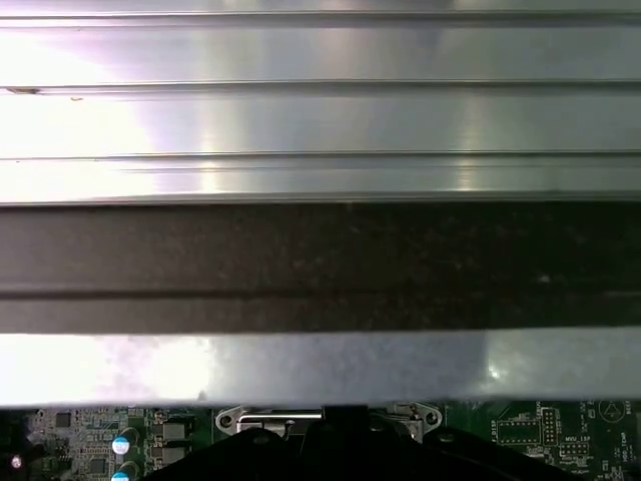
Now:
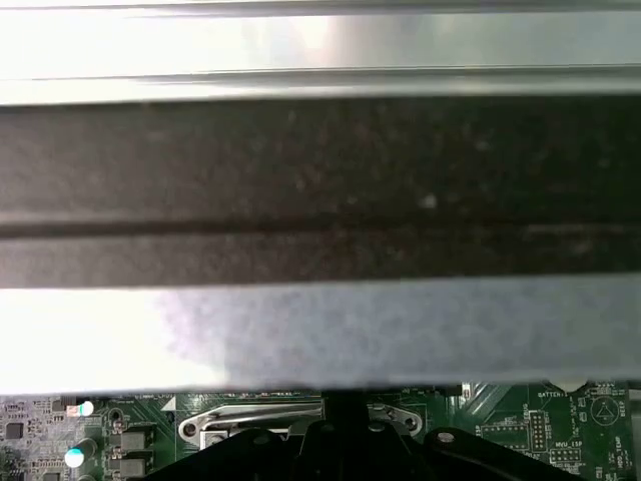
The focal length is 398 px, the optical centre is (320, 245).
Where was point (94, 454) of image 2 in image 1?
[137, 442]
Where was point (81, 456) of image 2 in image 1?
[127, 444]
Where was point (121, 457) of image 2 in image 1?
[162, 445]
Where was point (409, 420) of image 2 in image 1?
[429, 415]
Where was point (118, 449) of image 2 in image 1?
[159, 438]
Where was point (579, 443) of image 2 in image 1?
[587, 438]
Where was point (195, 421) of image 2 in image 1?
[231, 413]
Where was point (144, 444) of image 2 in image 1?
[185, 434]
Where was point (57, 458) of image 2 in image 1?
[103, 445]
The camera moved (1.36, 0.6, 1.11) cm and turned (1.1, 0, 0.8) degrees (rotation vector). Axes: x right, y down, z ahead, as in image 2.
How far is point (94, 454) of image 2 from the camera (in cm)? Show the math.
Match in image 1: (137, 442)
Lens distortion: small
Without the rotation = (137, 442) rotated by (-1.1, 0, -0.8) degrees = (138, 454)
Shift in x = 138 - 94 = 44 px
Pixels from centre = 138 - 320 = -182 px
Depth = (focal length * move right - pixels from centre * move ahead) / shift = (398 * 1.36 - (-182) * 1.11) / 44 = (541.28 - (-202.02)) / 44 = 743.3 / 44 = 16.9 cm
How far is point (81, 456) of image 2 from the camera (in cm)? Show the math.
Match in image 1: (127, 444)
Lens distortion: small
Without the rotation = (127, 444) rotated by (-1.1, 0, -0.8) degrees = (128, 456)
Shift in x = 128 - 81 = 47 px
Pixels from centre = 128 - 320 = -192 px
Depth = (focal length * move right - pixels from centre * move ahead) / shift = (398 * 1.36 - (-192) * 1.11) / 47 = (541.28 - (-213.12)) / 47 = 754.4 / 47 = 16.1 cm
